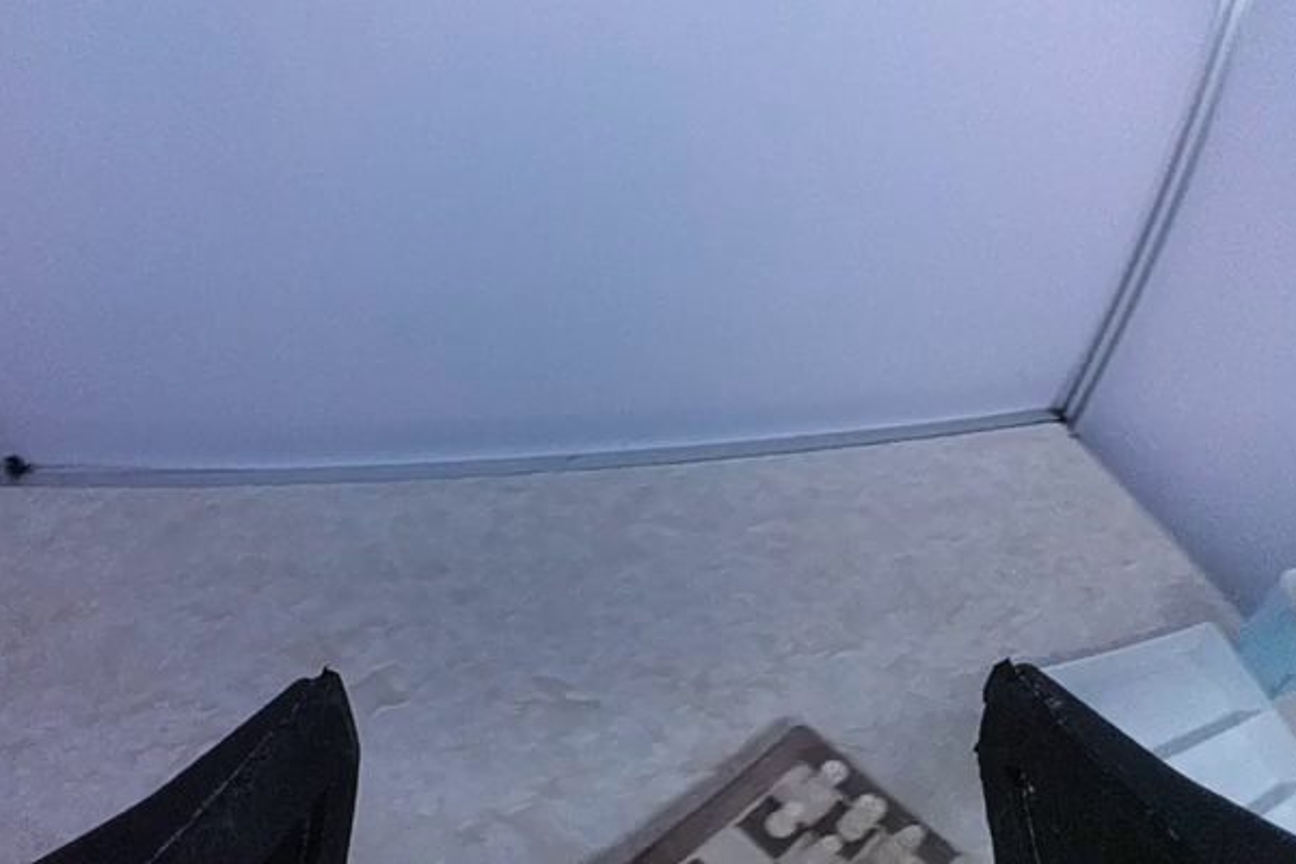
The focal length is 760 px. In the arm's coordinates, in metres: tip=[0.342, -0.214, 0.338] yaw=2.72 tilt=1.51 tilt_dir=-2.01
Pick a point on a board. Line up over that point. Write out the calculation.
Board: pixel (765, 795)
Going straight down, the gripper lands: below the image
Error right in the image ~ 0.123 m
Error up in the image ~ 0.143 m
Image right, in the arm's axes = (cos(yaw), sin(yaw)) = (cos(2.72), sin(2.72)) = (-0.912, 0.409)
Image up, in the arm's axes = (-sin(yaw), cos(yaw)) = (-0.409, -0.912)
Move = error right * image right + error up * image up = 0.123 * (-0.912, 0.409) + 0.143 * (-0.409, -0.912) = (-0.171, -0.080) m
New position = tip + move = (0.342, -0.214) + (-0.171, -0.080) = (0.171, -0.294) m
Distance to move = sqrt((-0.171)**2 + (-0.080)**2) = 0.189 m
Lined up to begin with (within 0.02 m)? 0.189 >= 0.02, so no
